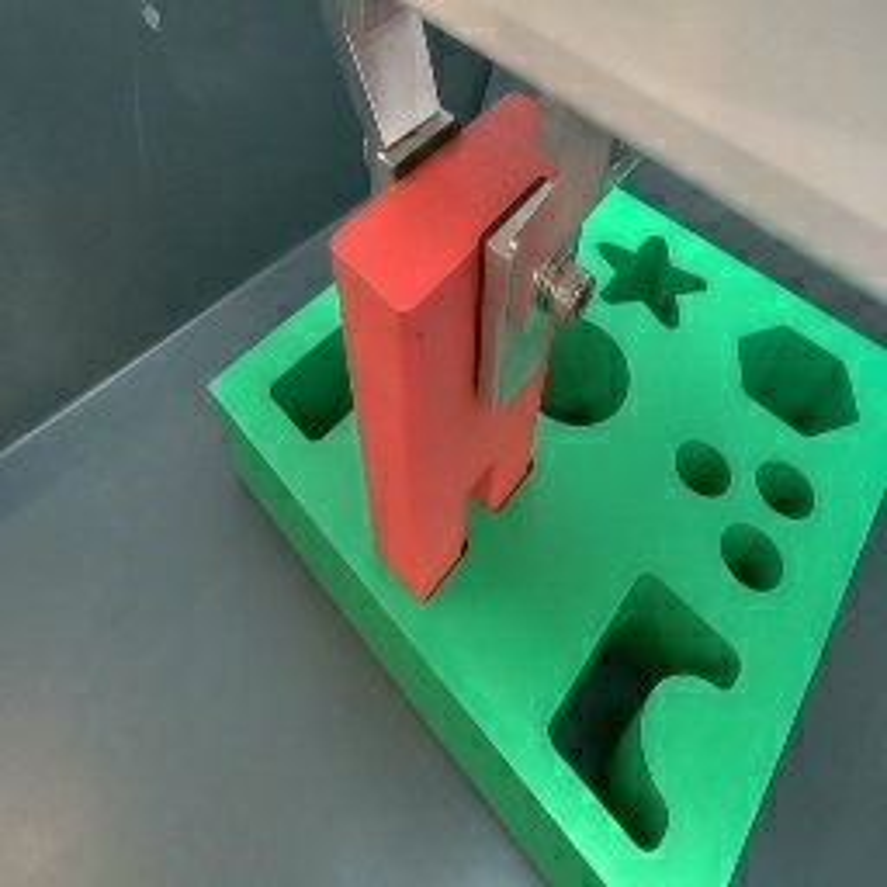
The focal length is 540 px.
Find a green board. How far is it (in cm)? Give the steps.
Location: (621, 656)
Opposite edges: (398, 684), (855, 334)
Span in the image = sqrt((855 - 398)^2 + (684 - 334)^2) = 576 px
Physical span: about 24.4 cm
Depth = focal length * physical span / span in the image = 540 * 24.4 / 576 = 22.9 cm
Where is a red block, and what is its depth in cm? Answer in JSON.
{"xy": [407, 268], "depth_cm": 11.0}
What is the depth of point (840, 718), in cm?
21.9
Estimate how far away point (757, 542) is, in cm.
20.7
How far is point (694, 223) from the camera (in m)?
0.350
